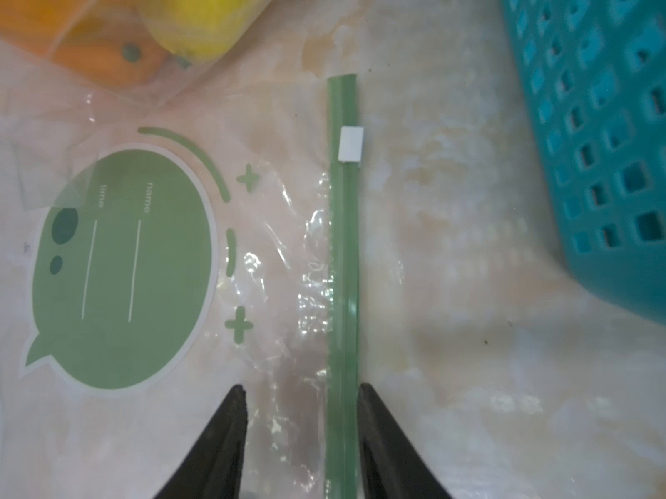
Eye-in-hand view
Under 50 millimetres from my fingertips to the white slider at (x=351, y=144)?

No.

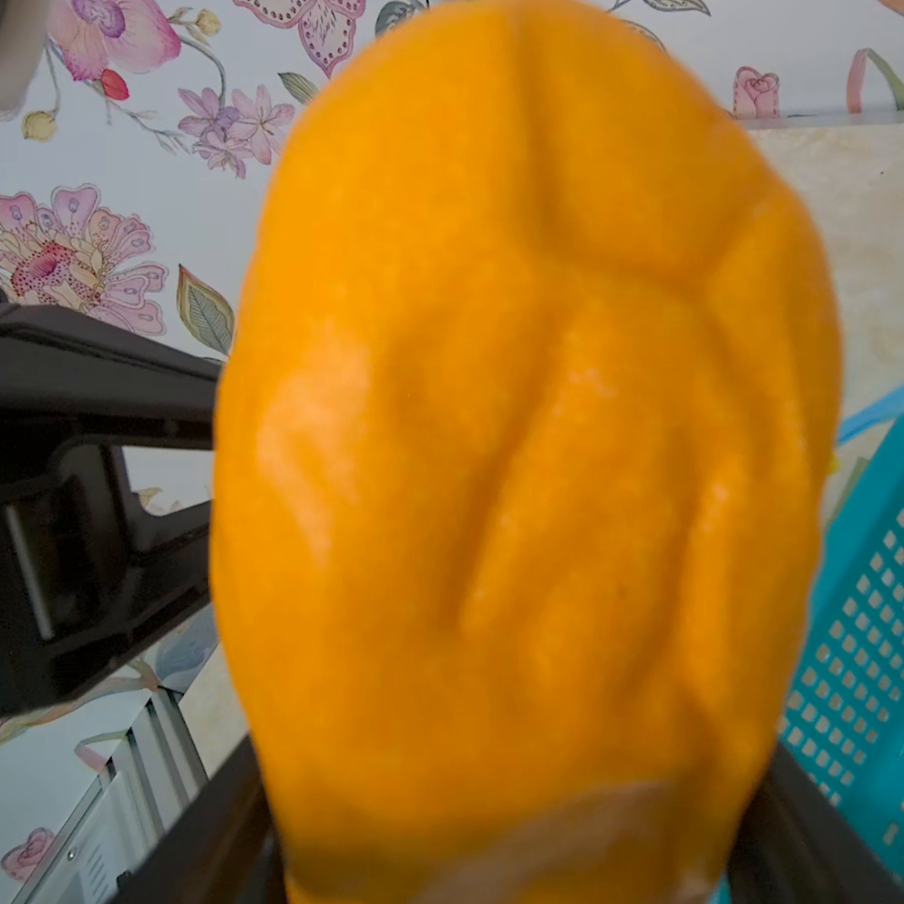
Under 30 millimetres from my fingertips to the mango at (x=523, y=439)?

No.

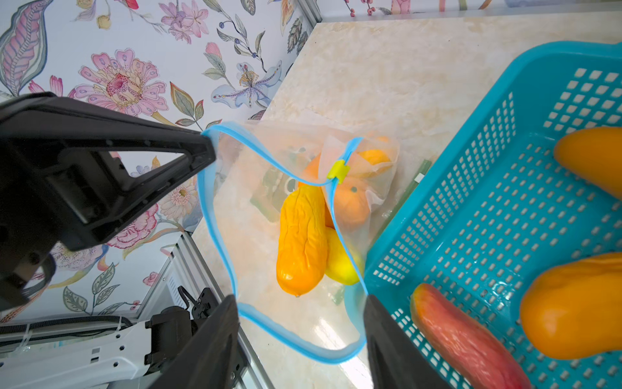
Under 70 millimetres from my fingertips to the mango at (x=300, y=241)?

No.

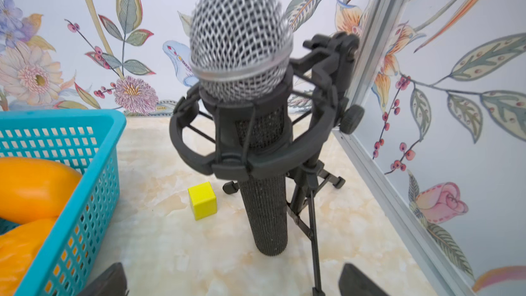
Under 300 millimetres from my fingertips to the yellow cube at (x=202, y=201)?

Yes.

